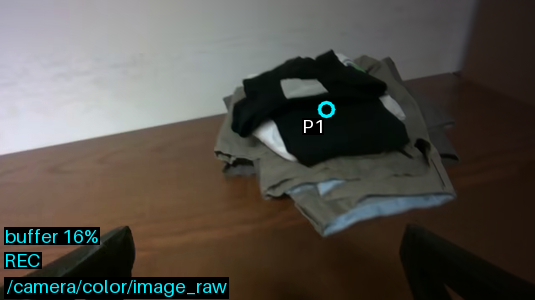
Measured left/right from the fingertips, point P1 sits 7.5 cm right.
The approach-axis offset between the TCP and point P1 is 26.0 cm.
